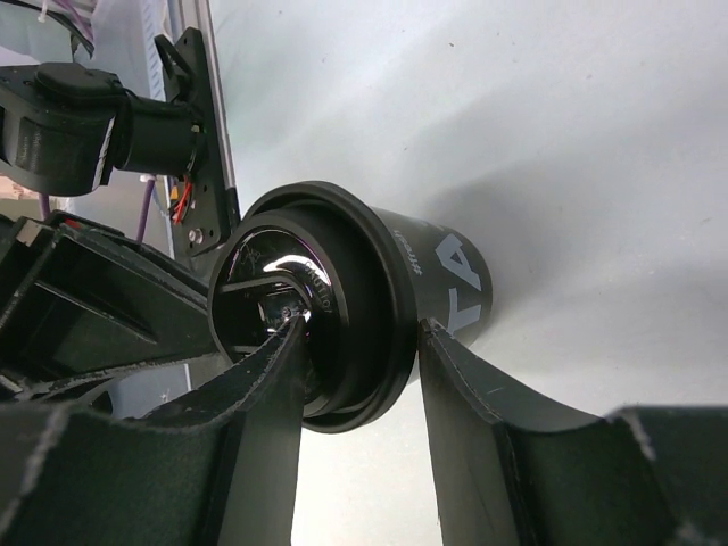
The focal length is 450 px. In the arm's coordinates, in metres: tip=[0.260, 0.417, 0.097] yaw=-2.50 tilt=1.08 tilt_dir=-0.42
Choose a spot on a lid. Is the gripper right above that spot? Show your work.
Lid: at (342, 286)
Spot straight below the gripper: (365, 325)
Error right in the image: about 0.005 m (as if seen from straight overhead; perspective puts the point's pixel left of the landing spot)
Error up in the image: about 0.014 m
Image right, in the arm's axes = (cos(yaw), sin(yaw)) = (cos(-2.50), sin(-2.50)) = (-0.801, -0.598)
Image up, in the arm's axes = (-sin(yaw), cos(yaw)) = (0.598, -0.801)
Move = error right * image right + error up * image up = 0.005 * (-0.801, -0.598) + 0.014 * (0.598, -0.801) = (0.004, -0.014) m
Goal = tip + move = (0.260, 0.417) + (0.004, -0.014) = (0.264, 0.403) m
Length of the move = sqrt(0.004^2 + (-0.014)^2) = 0.015 m
Lined up (within 0.02 m)? 0.015 < 0.02, so yes
